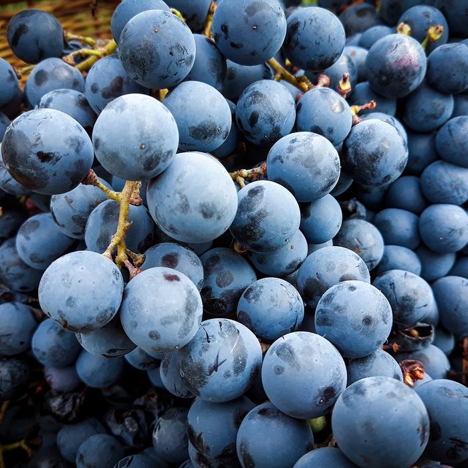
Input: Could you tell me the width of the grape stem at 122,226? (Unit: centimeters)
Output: That'd be about 0.2 cm.
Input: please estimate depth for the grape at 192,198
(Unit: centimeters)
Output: The depth is 11.8 cm.
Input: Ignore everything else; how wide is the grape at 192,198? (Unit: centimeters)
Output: It's about 1.6 cm across.
